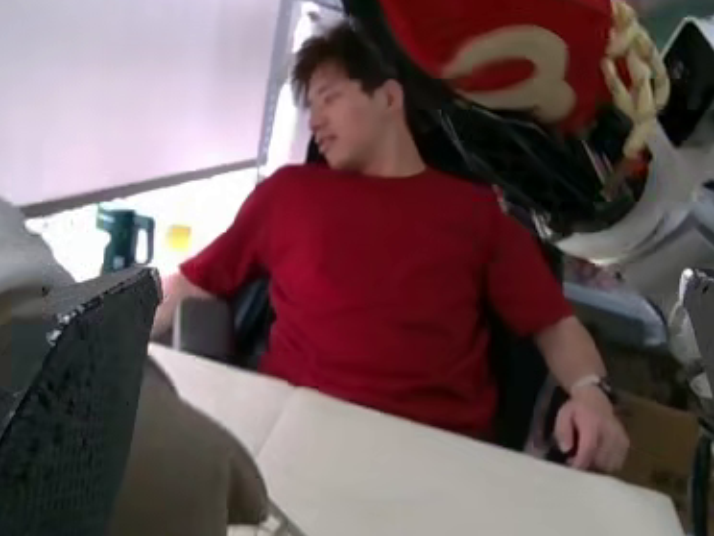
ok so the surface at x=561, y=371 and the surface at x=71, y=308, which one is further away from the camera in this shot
The surface at x=561, y=371
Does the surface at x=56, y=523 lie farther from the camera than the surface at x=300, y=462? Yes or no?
No
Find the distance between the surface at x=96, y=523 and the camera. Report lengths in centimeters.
8.3 cm
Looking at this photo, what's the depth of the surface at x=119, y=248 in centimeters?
172.1 cm
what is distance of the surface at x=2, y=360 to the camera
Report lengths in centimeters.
7.1 cm
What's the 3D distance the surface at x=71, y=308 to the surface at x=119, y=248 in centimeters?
171.9 cm
